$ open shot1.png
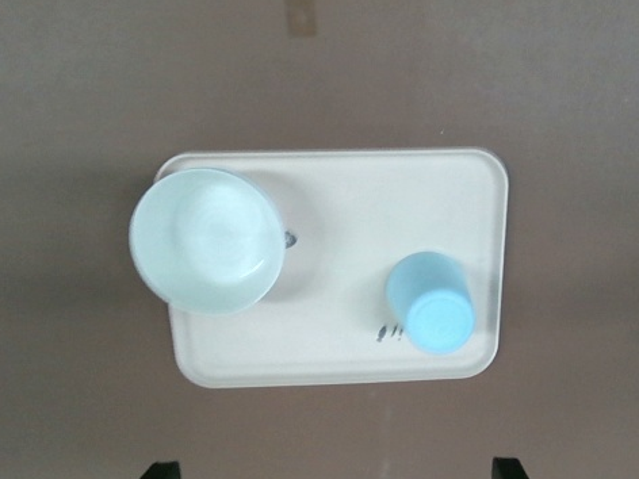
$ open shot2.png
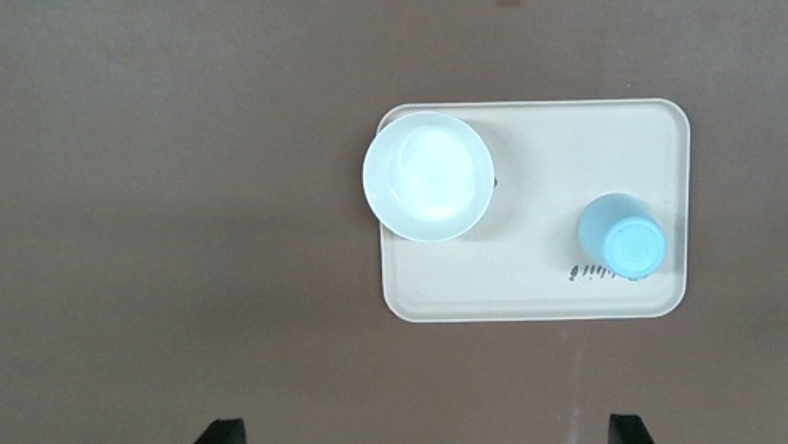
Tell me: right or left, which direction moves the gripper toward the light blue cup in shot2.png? right
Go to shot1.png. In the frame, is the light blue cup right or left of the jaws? right
